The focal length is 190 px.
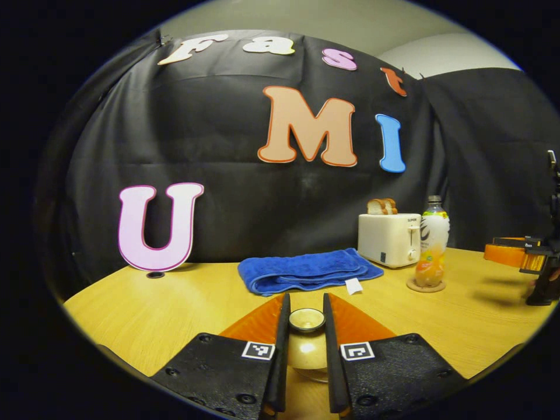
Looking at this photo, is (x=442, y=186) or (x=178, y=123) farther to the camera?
(x=442, y=186)

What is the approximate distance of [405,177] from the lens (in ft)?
2.616

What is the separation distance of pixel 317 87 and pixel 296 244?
745 millimetres

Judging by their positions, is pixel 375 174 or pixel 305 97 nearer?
pixel 305 97

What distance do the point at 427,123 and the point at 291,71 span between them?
1029 mm

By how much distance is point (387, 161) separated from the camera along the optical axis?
74.4 centimetres

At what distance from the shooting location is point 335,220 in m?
0.693

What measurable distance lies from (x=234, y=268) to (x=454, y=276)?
650 millimetres

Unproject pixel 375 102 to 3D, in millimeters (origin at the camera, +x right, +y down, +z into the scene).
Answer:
(471, -651, 736)

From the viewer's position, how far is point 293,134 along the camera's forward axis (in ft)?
1.951

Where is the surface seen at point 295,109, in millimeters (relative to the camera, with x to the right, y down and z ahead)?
(41, -411, 581)

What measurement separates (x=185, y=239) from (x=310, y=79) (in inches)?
33.48

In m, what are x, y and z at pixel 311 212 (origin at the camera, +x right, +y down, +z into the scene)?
(0.113, 0.008, 0.670)

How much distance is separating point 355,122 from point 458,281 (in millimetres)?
772

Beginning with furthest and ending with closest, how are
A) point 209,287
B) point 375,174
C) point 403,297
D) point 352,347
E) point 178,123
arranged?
point 375,174, point 178,123, point 209,287, point 403,297, point 352,347

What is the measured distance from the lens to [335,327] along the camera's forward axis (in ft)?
0.278

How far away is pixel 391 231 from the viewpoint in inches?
18.12

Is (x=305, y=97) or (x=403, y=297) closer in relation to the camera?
(x=403, y=297)

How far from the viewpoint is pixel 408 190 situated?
0.795 m

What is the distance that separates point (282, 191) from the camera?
63.6 centimetres

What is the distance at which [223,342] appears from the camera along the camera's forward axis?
0.065 m

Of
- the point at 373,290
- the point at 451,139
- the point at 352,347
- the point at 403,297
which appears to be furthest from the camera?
the point at 451,139

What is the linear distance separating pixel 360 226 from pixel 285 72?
0.795 meters
